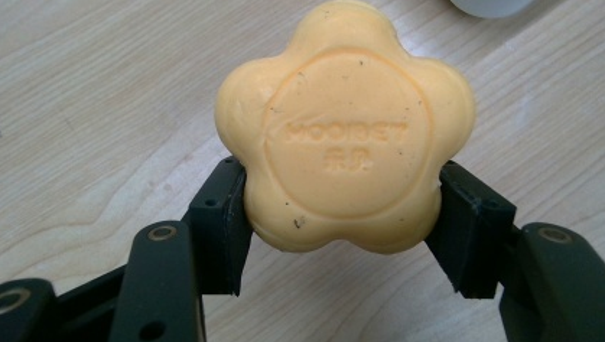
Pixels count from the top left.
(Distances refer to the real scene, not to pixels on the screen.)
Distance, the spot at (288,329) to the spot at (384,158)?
11.4 cm
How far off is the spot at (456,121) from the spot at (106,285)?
7.9 cm
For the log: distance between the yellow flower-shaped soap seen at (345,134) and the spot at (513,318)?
5.5 cm
